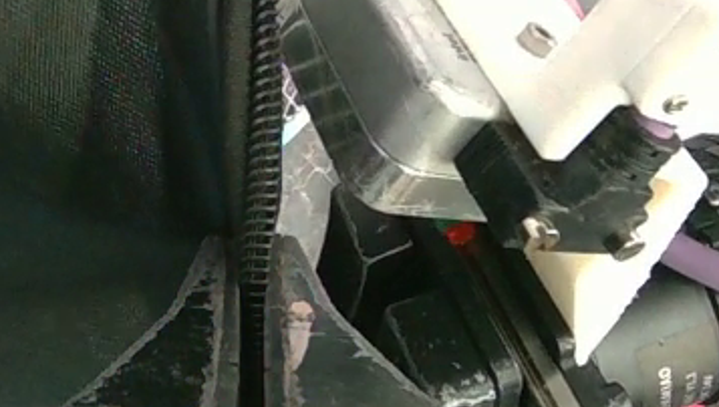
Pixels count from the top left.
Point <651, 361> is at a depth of 19 cm.
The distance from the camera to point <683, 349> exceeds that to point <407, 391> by 10 cm.
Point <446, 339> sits 17 cm from the camera.
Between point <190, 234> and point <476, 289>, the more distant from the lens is point <476, 289>.
